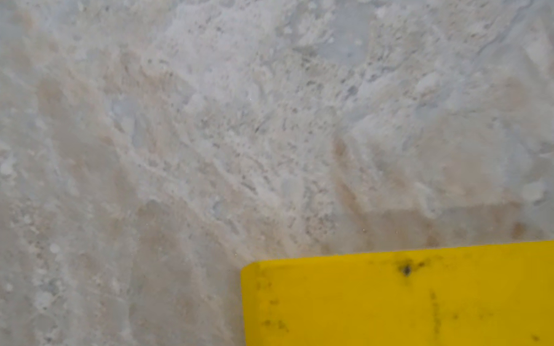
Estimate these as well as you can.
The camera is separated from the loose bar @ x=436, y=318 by 10.4 cm.
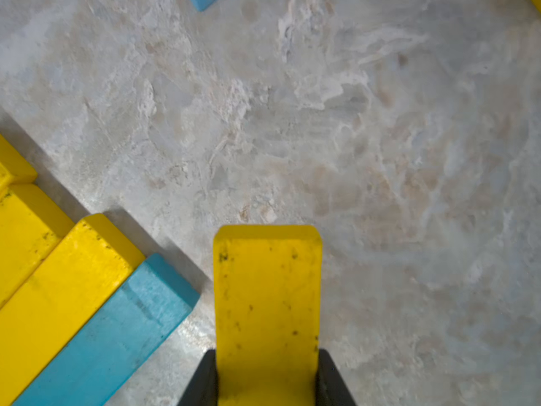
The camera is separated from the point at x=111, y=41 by 12.6 cm.
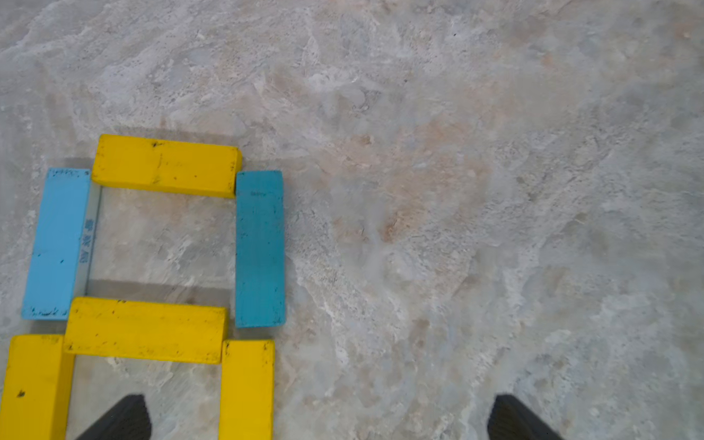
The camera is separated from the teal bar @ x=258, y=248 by 21.7 cm.
